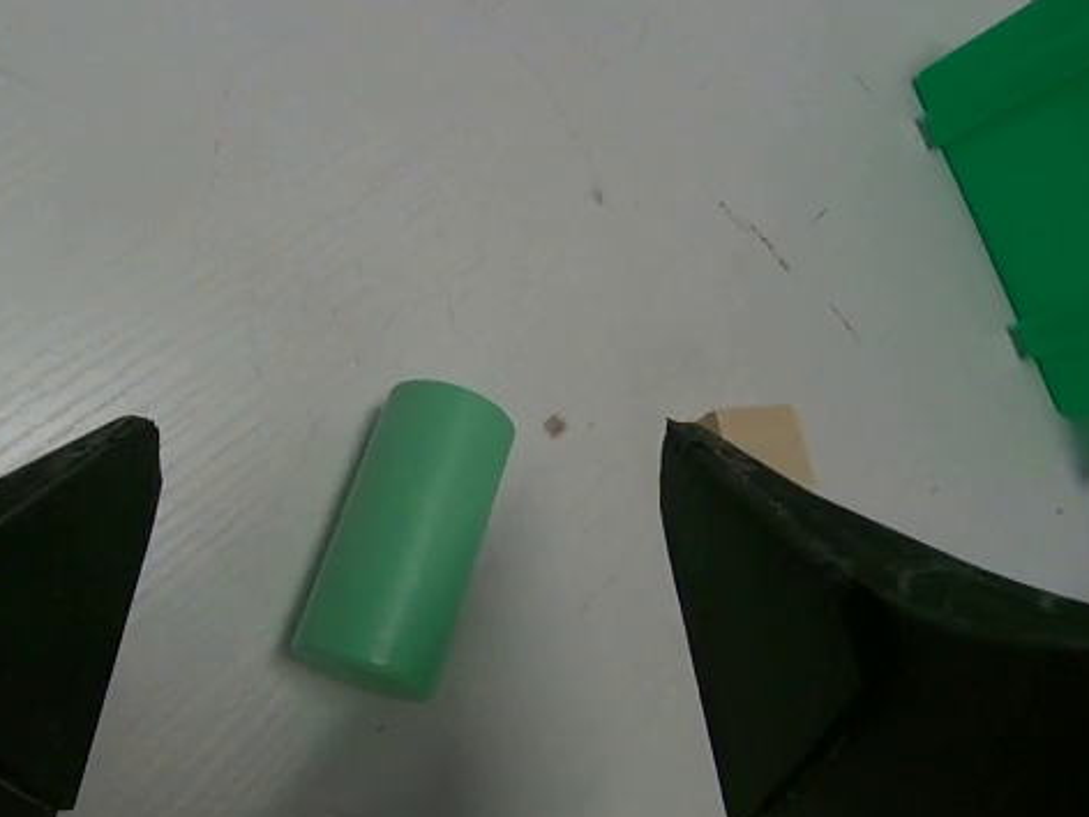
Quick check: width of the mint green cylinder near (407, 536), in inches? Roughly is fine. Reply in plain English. The span of the mint green cylinder near (407, 536) from edge to edge is 1 inch.
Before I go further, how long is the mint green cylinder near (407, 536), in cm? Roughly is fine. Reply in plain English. The object referred to as the mint green cylinder near (407, 536) is roughly 6 centimeters long.
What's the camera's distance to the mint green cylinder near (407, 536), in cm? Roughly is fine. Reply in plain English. From the lens, the mint green cylinder near (407, 536) is about 18 centimeters away.
